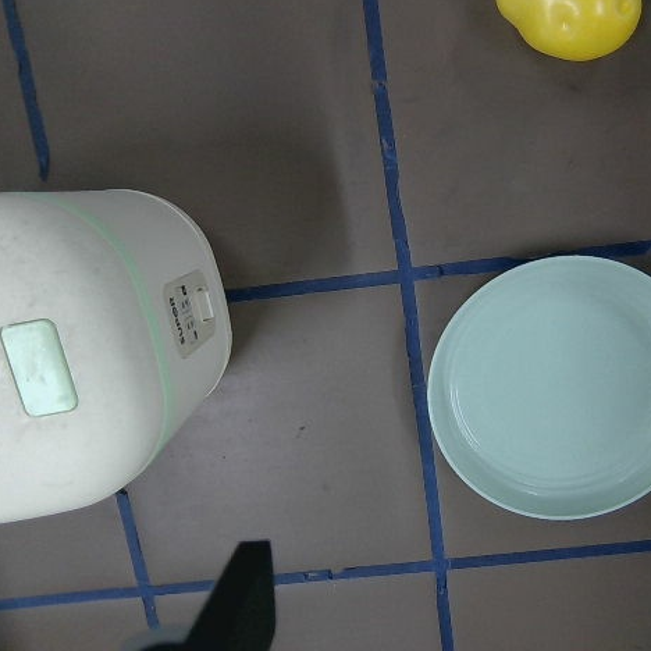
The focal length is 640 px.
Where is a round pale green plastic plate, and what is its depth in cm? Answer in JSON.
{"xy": [568, 390], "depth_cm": 48.1}
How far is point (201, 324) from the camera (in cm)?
38.1
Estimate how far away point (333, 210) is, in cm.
46.1
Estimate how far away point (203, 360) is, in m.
0.382
